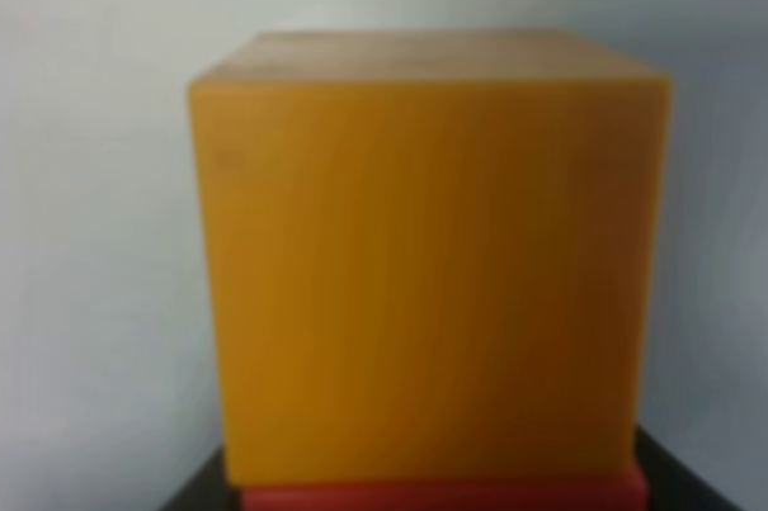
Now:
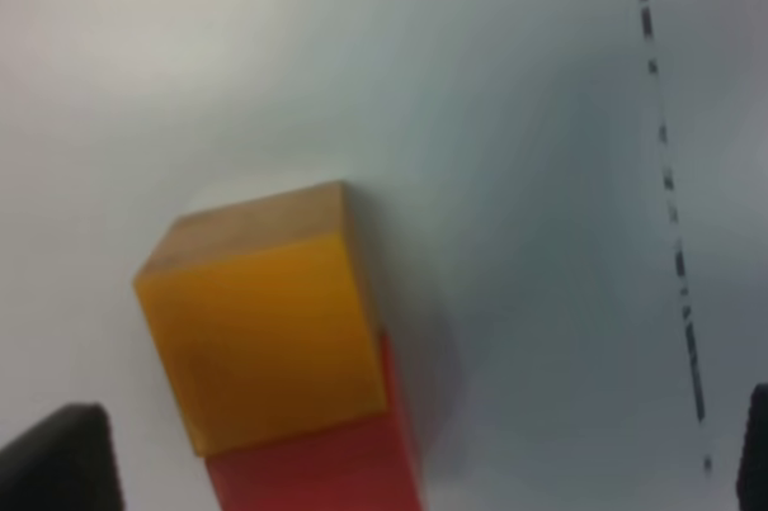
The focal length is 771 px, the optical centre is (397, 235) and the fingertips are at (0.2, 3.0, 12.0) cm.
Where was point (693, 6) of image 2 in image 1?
out of view
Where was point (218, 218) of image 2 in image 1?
[350, 42]
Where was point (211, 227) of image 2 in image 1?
[341, 49]
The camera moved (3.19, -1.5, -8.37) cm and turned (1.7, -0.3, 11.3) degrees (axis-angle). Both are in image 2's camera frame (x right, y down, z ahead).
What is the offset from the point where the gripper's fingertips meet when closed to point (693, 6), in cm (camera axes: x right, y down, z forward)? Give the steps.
In image 1: out of view, so can't triangulate
Depth ≈ 18.2 cm
Right of the camera = (x - centre x) * depth / focal length = (693 - 397) * 18.2 / 771 = 7.0 cm
Down from the camera = (y - centre y) * depth / focal length = (6 - 235) * 18.2 / 771 = -5.4 cm
Offset = (right, down, depth) - fingertips = (7.0, -5.4, 18.2) - (0.2, 3.0, 12.0) = (6.8, -8.4, 6.2) cm
Would the fingertips close on that exact spot? no
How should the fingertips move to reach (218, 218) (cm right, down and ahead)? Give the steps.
In image 1: (350, 42)
Lens distortion: small
Corrected for the turn = (350, 42) rotated by (-1.7, 0.3, -11.3) degrees = (320, 78)
Parallax in y = 78 - 218 = -140 px
Pixels from centre = 78 - 235 = -157 px
Depth = (focal length * move down - pixels from centre * move ahead) / parallax = (771 * (-1.5) - (-157) * (-8.37)) / (-140) = (-1156.5 - 1314.09) / (-140) = -2470.59 / (-140) = 17.6 cm
Right of the camera = (x - centre x) * depth / focal length = (218 - 397) * 17.6 / 771 = -4.1 cm
Down from the camera = (y - centre y) * depth / focal length = (218 - 235) * 17.6 / 771 = -0.4 cm
Offset = (right, down, depth) - fingertips = (-4.1, -0.4, 17.6) - (0.2, 3.0, 12.0) = (-4.3, -3.4, 5.6) cm
Would the fingertips close on that exact spot? no
